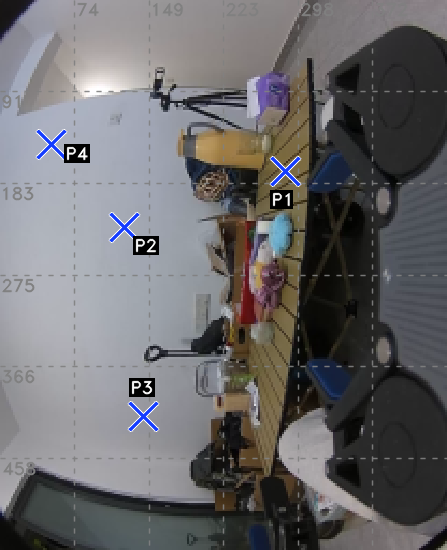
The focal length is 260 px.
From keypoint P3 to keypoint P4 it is 213 cm.
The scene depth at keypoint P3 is 160 cm.
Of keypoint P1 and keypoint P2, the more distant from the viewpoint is keypoint P2.
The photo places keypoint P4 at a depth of 124 cm.
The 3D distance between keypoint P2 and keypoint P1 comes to 120 cm.
